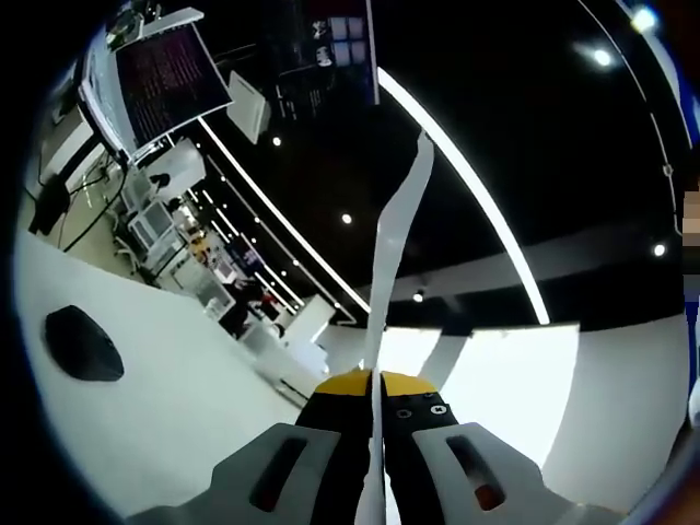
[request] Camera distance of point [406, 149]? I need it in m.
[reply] 2.18
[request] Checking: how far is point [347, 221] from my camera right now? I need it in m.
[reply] 3.48
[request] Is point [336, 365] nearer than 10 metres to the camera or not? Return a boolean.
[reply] true
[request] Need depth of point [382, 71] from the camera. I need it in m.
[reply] 1.30
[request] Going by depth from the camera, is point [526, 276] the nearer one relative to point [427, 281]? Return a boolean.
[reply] true
